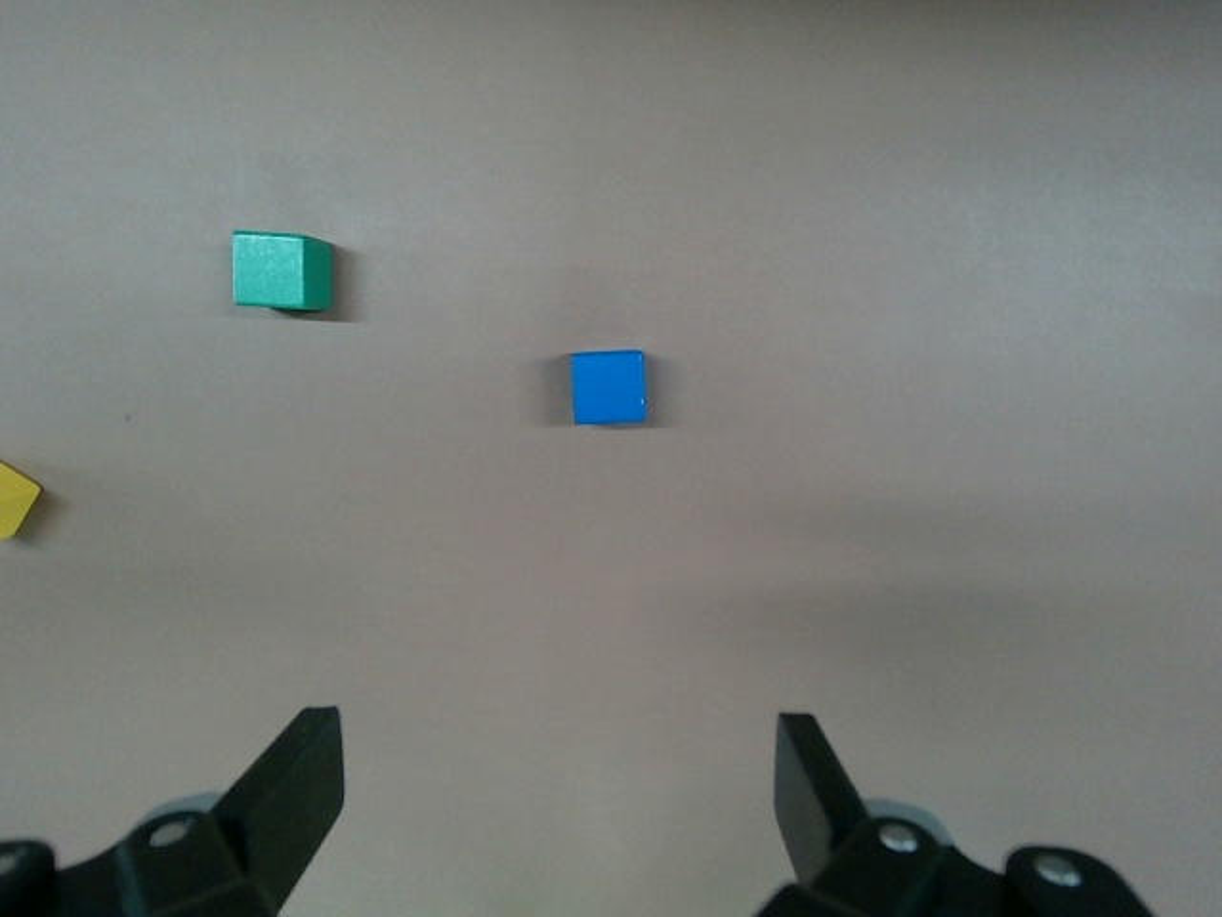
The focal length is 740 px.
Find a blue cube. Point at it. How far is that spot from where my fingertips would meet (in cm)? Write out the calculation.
Where the fingertips would meet: at (566, 730), depth: about 16.4 cm
Blue cube: at (611, 390), depth: about 51.3 cm
Ahead = object depth - fingertip depth = 51.3 - 16.4 = 34.9 cm
Right of the fingertips: about 0.8 cm
Down from the fingertips: about -10.9 cm
Total distance = sqrt(ahead^2 + right^2 + down^2) = sqrt(34.9^2 + 0.8^2 + (-10.9)^2) = 36.6 cm
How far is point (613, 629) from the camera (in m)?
0.597
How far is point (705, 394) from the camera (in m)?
0.565
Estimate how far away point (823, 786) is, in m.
0.119
